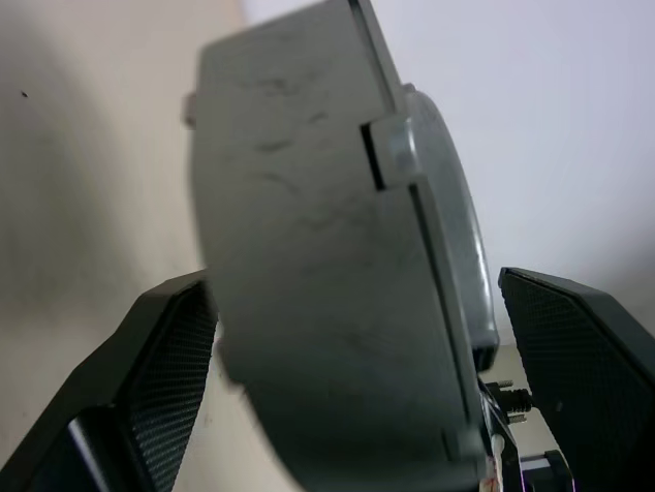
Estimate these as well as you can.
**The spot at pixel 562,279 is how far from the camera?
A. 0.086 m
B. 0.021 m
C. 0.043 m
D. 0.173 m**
A

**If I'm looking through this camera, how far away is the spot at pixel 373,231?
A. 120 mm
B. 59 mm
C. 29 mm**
B

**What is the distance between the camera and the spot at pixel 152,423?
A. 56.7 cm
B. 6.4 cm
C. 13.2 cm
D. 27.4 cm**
B

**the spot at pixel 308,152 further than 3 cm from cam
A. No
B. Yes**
B

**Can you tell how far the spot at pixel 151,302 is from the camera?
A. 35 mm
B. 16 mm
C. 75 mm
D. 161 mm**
C

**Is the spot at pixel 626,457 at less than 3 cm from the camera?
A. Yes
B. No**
B

